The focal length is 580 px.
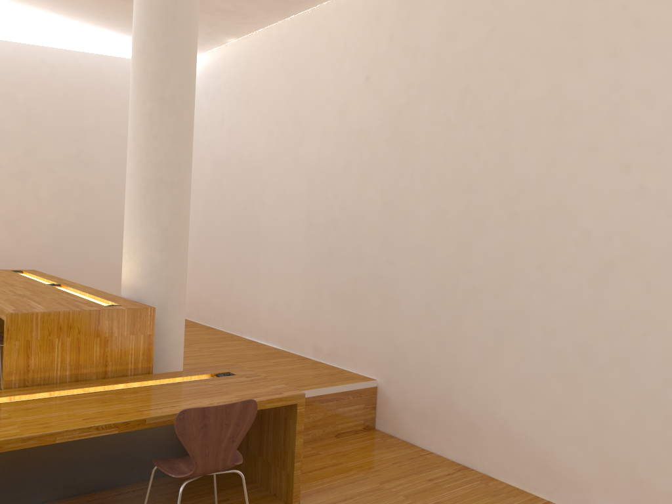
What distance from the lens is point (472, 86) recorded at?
12.6 feet

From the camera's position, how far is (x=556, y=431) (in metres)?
3.30

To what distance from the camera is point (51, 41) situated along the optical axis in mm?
6379

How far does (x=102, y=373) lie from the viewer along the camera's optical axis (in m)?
3.19

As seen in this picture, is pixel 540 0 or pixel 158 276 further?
pixel 158 276

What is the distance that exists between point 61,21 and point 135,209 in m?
3.61

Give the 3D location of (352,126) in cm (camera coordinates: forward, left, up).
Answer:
(478, -14, 103)

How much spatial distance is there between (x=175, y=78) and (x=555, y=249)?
261 centimetres

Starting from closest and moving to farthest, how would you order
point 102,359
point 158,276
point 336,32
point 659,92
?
1. point 659,92
2. point 102,359
3. point 158,276
4. point 336,32

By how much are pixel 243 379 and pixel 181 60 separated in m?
2.11

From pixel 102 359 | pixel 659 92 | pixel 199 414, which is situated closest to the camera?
pixel 199 414

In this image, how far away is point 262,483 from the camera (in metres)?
3.30

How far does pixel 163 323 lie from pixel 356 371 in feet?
5.32

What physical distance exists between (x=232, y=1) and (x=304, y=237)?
7.35 ft

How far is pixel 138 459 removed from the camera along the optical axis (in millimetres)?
3276

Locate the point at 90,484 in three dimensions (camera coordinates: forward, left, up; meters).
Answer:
(3.12, 1.31, -1.25)

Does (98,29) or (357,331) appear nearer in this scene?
(357,331)

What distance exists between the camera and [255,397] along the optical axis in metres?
2.96

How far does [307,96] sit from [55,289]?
2688 millimetres

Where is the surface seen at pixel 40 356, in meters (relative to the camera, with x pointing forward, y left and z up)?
(2.99, 1.52, -0.54)

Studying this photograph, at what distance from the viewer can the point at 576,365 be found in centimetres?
322

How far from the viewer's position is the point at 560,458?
10.8ft
